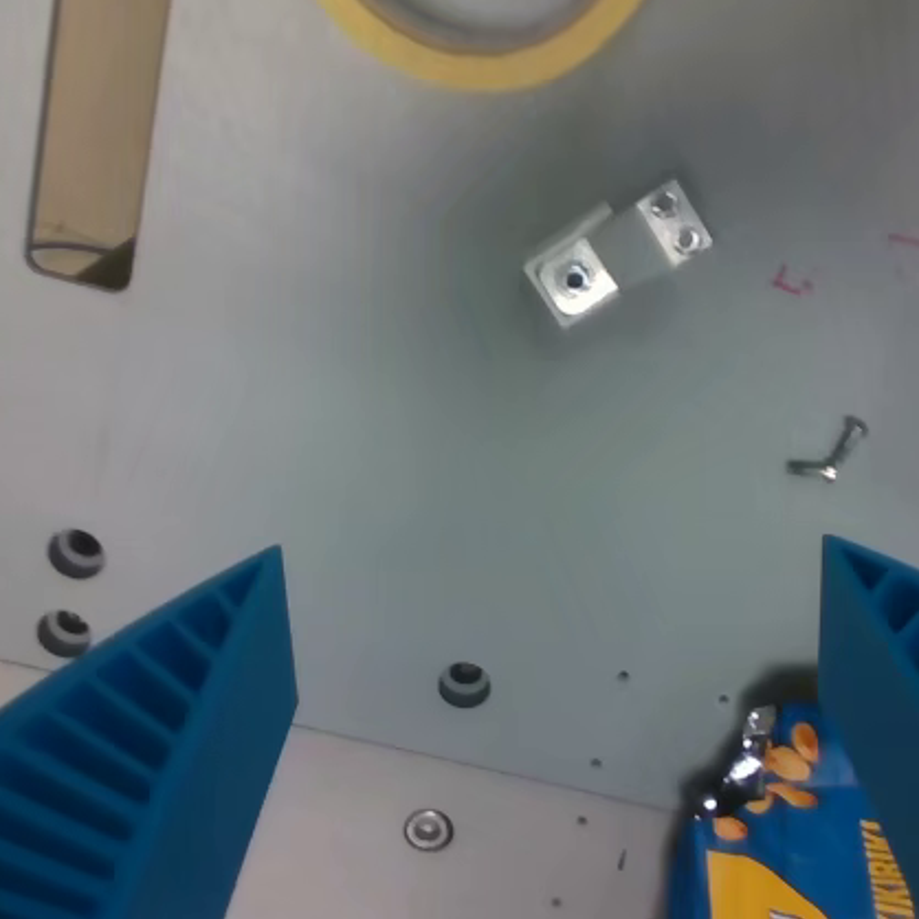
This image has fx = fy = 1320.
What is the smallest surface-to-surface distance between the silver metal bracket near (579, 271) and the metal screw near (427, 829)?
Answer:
About 19 centimetres
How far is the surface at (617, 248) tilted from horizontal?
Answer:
About 23 degrees
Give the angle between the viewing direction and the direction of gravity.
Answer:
About 21 degrees
